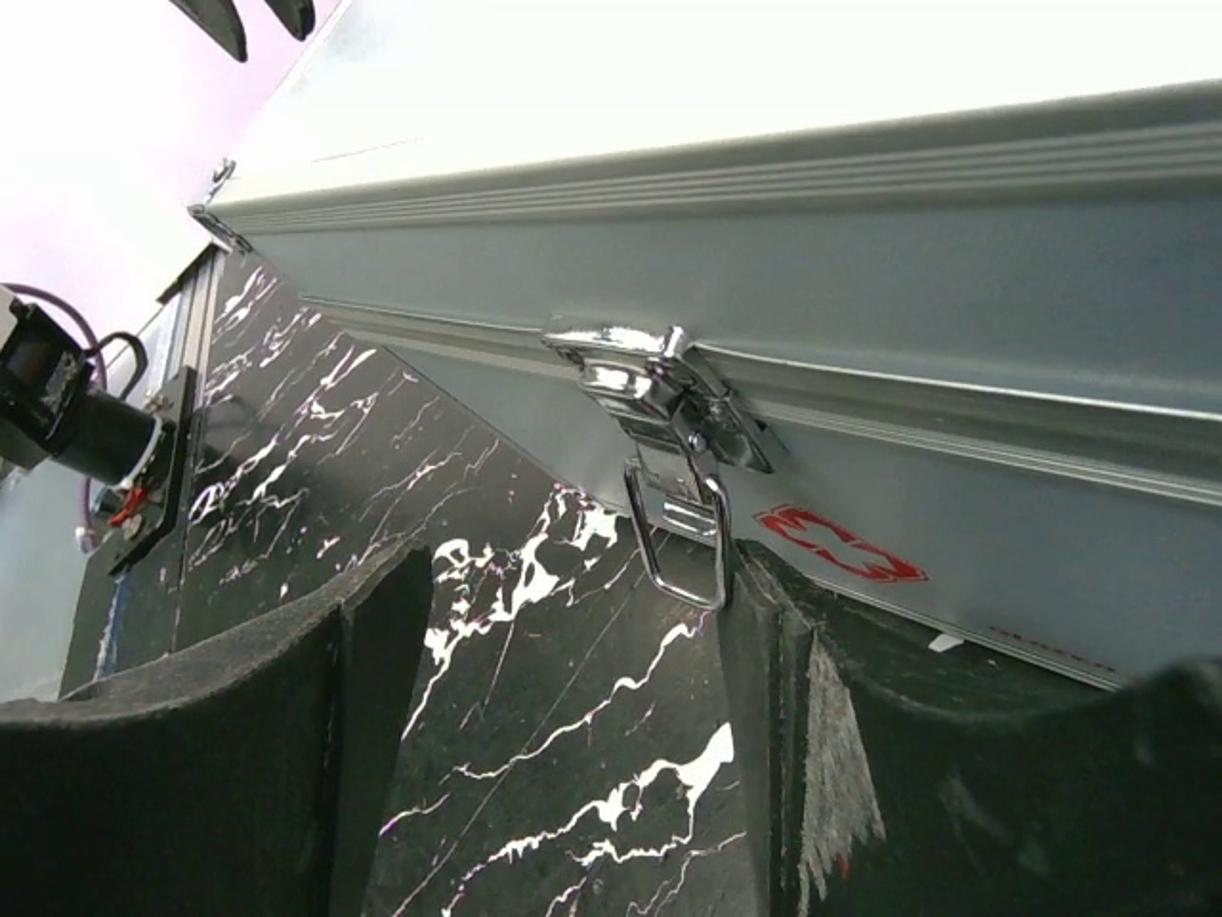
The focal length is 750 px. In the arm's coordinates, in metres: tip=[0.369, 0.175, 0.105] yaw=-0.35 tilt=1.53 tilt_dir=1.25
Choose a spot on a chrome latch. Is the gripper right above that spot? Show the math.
Chrome latch: at (684, 421)
Spot straight below the gripper: (761, 684)
Offset right in the image ≈ 0.038 m, ignoring height (the point only appears left of the landing spot because of the viewpoint)
Offset up in the image ≈ 0.002 m
Image right, in the arm's axes = (cos(yaw), sin(yaw)) = (cos(-0.35), sin(-0.35)) = (0.939, -0.343)
Image up, in the arm's axes = (-sin(yaw), cos(yaw)) = (0.343, 0.939)
Move = offset right * image right + offset up * image up = 0.038 * (0.939, -0.343) + 0.002 * (0.343, 0.939) = (0.036, -0.011) m
Target = tip + move = (0.369, 0.175) + (0.036, -0.011) = (0.405, 0.164) m
Distance to move = sqrt(0.036^2 + (-0.011)^2) = 0.038 m
Lined up (within 0.02 m)? 0.038 >= 0.02, so no
